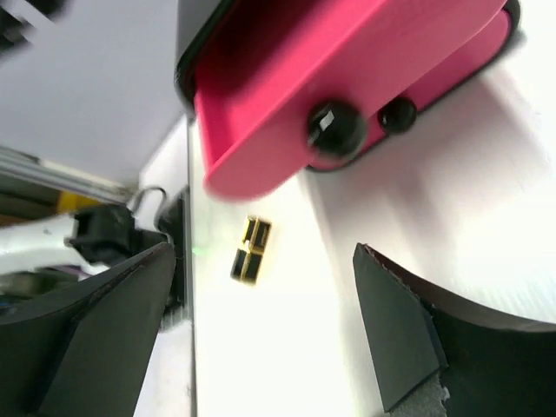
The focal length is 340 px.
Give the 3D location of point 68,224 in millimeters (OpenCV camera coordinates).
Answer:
(-291, 15, 467)

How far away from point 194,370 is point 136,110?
1.684 ft

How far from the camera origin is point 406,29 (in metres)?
0.142

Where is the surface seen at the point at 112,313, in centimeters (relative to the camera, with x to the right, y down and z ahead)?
(-4.7, 2.8, 9.5)

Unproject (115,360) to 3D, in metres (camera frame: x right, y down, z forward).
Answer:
(-0.047, 0.043, 0.097)

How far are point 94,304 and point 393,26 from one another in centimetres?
14.8

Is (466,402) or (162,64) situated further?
(162,64)

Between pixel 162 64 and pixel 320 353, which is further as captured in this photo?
pixel 162 64

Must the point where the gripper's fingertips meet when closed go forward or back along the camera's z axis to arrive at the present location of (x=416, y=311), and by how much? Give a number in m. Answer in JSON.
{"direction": "back", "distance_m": 0.065}

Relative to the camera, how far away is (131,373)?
10.8 centimetres

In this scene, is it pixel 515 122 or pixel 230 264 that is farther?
pixel 230 264

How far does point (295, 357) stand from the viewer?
32.1 cm

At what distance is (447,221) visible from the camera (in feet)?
0.819

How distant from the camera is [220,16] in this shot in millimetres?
201

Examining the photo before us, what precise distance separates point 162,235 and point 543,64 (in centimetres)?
50.5

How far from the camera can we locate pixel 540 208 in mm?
209

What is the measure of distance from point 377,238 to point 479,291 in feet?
0.292

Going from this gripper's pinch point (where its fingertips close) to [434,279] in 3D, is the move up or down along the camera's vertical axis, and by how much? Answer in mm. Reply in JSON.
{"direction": "down", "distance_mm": 31}

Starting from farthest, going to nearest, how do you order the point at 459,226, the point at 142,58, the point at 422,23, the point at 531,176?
the point at 142,58, the point at 459,226, the point at 531,176, the point at 422,23

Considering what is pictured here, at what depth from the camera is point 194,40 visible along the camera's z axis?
21.4 centimetres

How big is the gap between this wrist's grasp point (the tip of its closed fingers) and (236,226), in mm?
314

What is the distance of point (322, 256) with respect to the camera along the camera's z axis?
33.0cm

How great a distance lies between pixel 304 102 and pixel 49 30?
22.99 inches

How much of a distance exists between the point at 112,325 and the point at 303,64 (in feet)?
0.579

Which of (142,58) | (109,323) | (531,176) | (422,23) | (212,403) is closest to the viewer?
(109,323)

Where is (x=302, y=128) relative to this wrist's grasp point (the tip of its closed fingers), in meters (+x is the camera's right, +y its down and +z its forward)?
(0.019, -0.061, 0.028)

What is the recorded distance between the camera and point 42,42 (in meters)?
0.551
